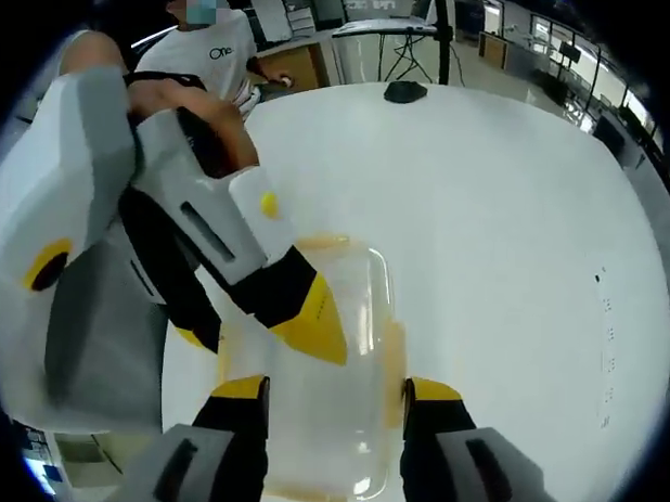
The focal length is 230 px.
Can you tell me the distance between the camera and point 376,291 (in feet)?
0.68

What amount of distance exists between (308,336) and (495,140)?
41.5 centimetres

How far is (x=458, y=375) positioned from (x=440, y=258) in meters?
0.11

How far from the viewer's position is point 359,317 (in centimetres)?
19.9

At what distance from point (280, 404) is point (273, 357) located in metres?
0.05

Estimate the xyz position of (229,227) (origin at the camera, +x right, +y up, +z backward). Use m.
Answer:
(-0.033, 0.008, -0.066)

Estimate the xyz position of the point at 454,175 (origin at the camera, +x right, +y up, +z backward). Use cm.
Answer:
(15.6, 10.2, -25.8)

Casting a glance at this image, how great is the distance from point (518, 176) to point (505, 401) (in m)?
0.30

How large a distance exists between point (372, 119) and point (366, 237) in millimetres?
243

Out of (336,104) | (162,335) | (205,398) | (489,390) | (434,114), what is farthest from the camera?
(336,104)

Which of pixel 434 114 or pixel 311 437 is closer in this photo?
pixel 311 437

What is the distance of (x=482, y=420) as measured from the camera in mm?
129

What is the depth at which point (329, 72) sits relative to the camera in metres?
1.73

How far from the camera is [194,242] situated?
71 millimetres

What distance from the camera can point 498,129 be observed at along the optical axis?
0.30m

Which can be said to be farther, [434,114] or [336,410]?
[434,114]

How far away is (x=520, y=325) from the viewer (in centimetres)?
16.1

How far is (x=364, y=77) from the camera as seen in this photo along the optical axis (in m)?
2.10

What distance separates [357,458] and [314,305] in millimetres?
165

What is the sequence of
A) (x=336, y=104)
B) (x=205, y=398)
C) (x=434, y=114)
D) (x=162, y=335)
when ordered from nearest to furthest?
1. (x=205, y=398)
2. (x=162, y=335)
3. (x=434, y=114)
4. (x=336, y=104)

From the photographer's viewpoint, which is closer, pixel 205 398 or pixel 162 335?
pixel 205 398

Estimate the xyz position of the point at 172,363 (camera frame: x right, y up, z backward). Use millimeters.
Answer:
(-199, -134, -202)

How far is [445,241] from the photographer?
21.8 cm
